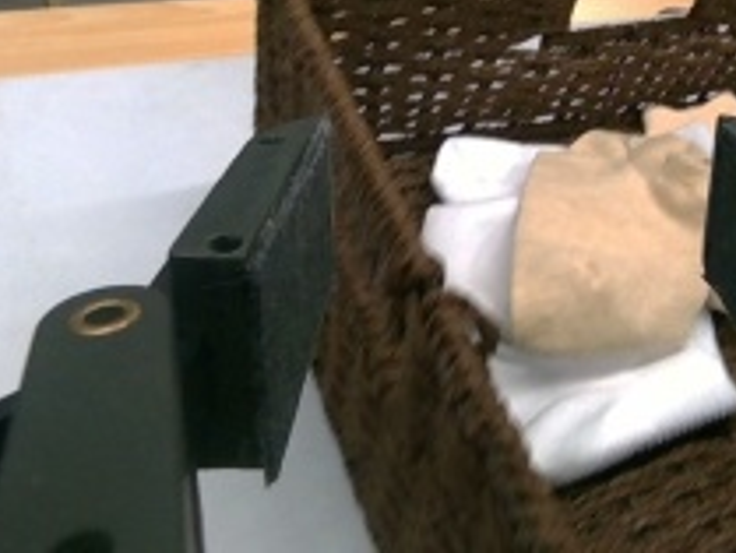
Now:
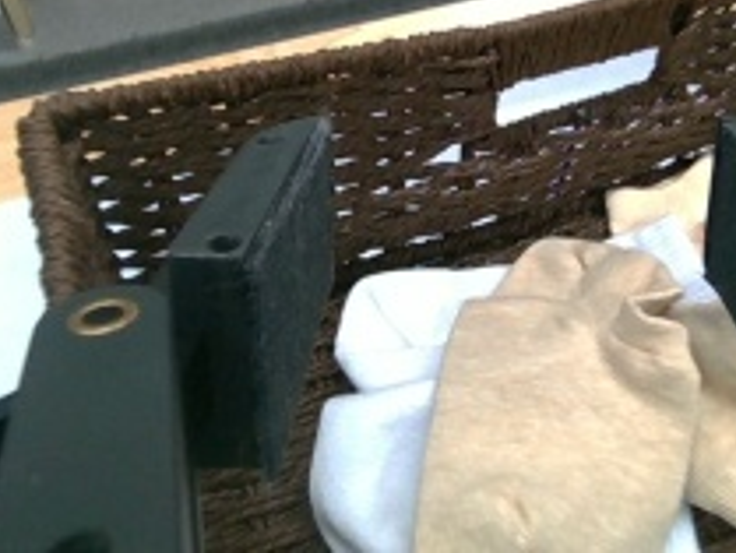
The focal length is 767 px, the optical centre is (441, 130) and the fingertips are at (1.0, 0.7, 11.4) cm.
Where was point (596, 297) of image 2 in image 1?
[642, 161]
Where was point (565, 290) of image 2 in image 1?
[615, 160]
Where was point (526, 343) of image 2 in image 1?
[592, 176]
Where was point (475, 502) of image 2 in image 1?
[558, 261]
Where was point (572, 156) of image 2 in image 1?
[621, 69]
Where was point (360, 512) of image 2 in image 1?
[464, 274]
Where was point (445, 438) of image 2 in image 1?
[528, 229]
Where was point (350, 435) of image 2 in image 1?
[451, 227]
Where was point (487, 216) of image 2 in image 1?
[548, 114]
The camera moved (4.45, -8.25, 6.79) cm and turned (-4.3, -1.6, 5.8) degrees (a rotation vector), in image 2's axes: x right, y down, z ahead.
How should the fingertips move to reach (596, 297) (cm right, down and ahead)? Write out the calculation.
In image 1: (642, 161)
Lens distortion: small
Without the rotation = (642, 161) rotated by (4.3, 1.6, -5.8) degrees = (664, 82)
Shift in y = 82 - 297 = -215 px
Pixels from centre = 82 - 130 = -48 px
Depth = (focal length * move down - pixels from centre * move ahead) / shift = (767 * (-8.25) - (-48) * 6.79) / (-215) = (-6327.75 - (-325.92)) / (-215) = -6001.83 / (-215) = 27.9 cm
Right of the camera = (x - centre x) * depth / focal length = (596 - 441) * 27.9 / 767 = 5.6 cm
Down from the camera = (y - centre y) * depth / focal length = (297 - 130) * 27.9 / 767 = 6.1 cm
Offset = (right, down, depth) - fingertips = (5.6, 6.1, 27.9) - (1.0, 0.7, 11.4) = (4.6, 5.4, 16.5) cm
Between the fingers? no
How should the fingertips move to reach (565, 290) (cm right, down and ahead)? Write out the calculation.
In image 1: (615, 160)
Lens distortion: small
Without the rotation = (615, 160) rotated by (4.3, 1.6, -5.8) degrees = (637, 84)
Shift in y = 84 - 290 = -206 px
Pixels from centre = 84 - 130 = -46 px
Depth = (focal length * move down - pixels from centre * move ahead) / shift = (767 * (-8.25) - (-46) * 6.79) / (-206) = (-6327.75 - (-312.34)) / (-206) = -6015.41 / (-206) = 29.2 cm
Right of the camera = (x - centre x) * depth / focal length = (565 - 441) * 29.2 / 767 = 4.7 cm
Down from the camera = (y - centre y) * depth / focal length = (290 - 130) * 29.2 / 767 = 6.1 cm
Offset = (right, down, depth) - fingertips = (4.7, 6.1, 29.2) - (1.0, 0.7, 11.4) = (3.7, 5.4, 17.8) cm
Between the fingers? no
